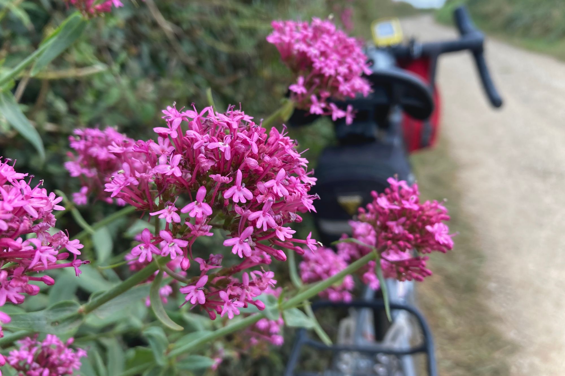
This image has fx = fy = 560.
- How far is pixel x=400, y=219 from me, looking through this camera?
- 47.5 centimetres.
- closer one? the black handlebar tape at x=478, y=54 / pixel x=349, y=164
- The nearer one is pixel x=349, y=164.
- camera distance: the red pannier bag less than pixel x=114, y=38?
- No
- What's the z-distance of pixel x=528, y=248 from the camera?
- Close to 136.5 centimetres.
